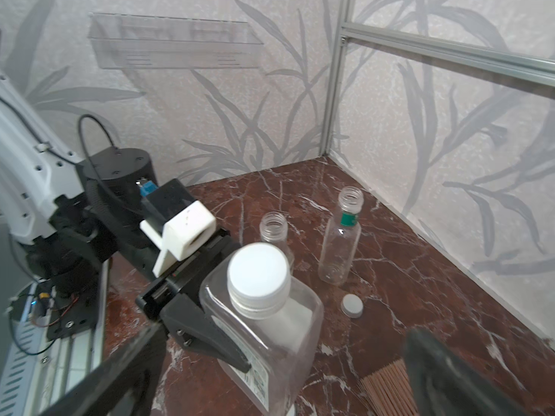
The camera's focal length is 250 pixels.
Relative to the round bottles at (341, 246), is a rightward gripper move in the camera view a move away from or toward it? toward
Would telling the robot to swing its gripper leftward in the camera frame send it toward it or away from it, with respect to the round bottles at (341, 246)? away from it
